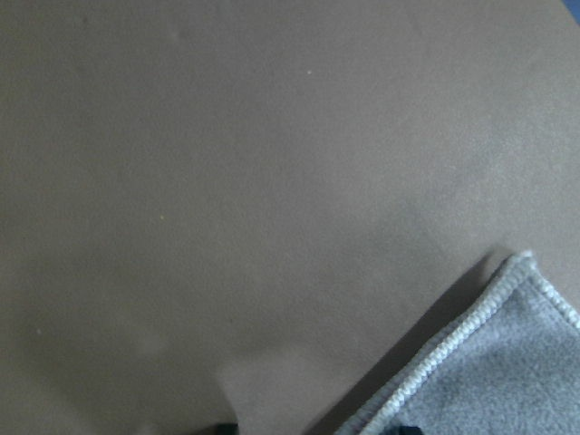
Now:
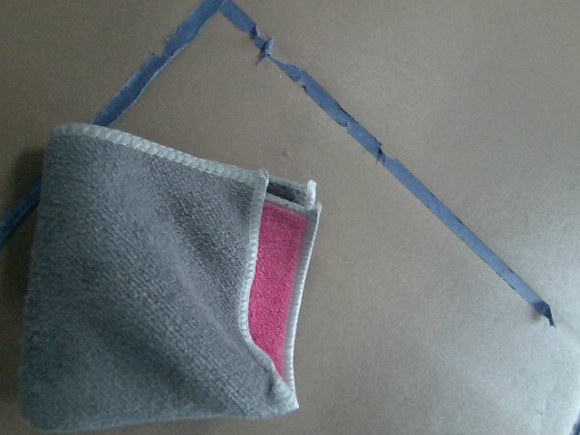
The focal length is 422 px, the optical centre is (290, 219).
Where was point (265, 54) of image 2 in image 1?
out of view
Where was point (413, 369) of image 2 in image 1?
out of view
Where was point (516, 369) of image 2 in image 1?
out of view
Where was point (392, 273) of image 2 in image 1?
out of view
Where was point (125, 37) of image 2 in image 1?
out of view
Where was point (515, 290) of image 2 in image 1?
out of view
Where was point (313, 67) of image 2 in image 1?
out of view
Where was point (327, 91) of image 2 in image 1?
out of view
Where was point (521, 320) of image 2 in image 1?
out of view
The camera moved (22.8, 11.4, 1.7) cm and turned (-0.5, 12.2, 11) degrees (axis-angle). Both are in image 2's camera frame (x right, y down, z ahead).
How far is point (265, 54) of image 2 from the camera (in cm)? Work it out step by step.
Same point in image 1: out of view, so can't triangulate
Depth by eye ~ 23.4 cm
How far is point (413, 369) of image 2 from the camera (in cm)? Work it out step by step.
Same point in image 1: out of view, so can't triangulate
Depth by eye ~ 26.8 cm
